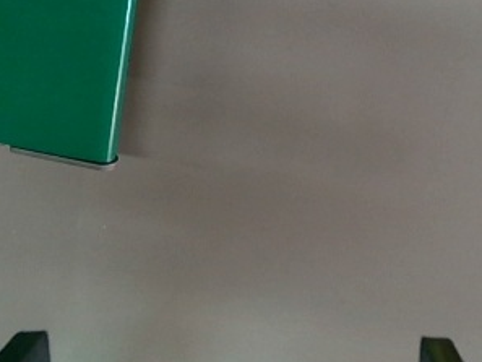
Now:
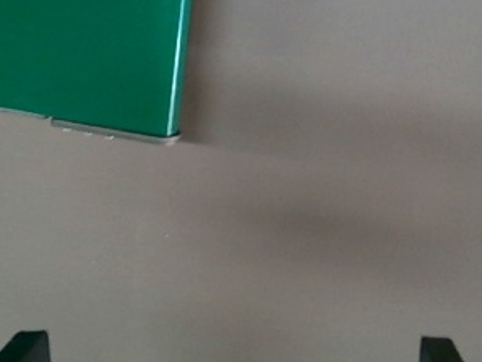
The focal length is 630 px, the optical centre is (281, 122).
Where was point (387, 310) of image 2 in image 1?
[282, 286]
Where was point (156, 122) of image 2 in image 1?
[97, 153]
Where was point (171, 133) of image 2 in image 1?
[110, 161]
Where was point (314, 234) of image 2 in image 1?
[225, 228]
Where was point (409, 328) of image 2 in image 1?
[299, 299]
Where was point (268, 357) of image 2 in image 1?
[186, 320]
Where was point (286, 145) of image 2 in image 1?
[204, 160]
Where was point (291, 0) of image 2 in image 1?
[211, 47]
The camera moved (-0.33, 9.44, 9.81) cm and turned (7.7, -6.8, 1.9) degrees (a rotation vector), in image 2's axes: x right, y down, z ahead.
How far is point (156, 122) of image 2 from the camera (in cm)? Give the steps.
Match in image 1: (97, 153)
Lens distortion: small
With the camera's turn undone = (97, 153) rotated by (-7.7, 6.8, -1.9) degrees = (176, 242)
Parallax in y = 242 - 122 = 120 px
Pixels from centre = 242 - 122 = 120 px
Depth = (focal length * move down - pixels from centre * move ahead) / parallax = (630 * 9.44 - 120 * 9.81) / 120 = (5947.2 - 1177.2) / 120 = 4770 / 120 = 39.8 cm
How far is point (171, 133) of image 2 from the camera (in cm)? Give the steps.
Match in image 1: (110, 161)
Lens distortion: small
With the camera's turn undone = (110, 161) rotated by (-7.7, 6.8, -1.9) degrees = (189, 250)
Parallax in y = 250 - 133 = 117 px
Pixels from centre = 250 - 122 = 128 px
Depth = (focal length * move down - pixels from centre * move ahead) / parallax = (630 * 9.44 - 128 * 9.81) / 117 = (5947.2 - 1255.68) / 117 = 4691.52 / 117 = 40.1 cm
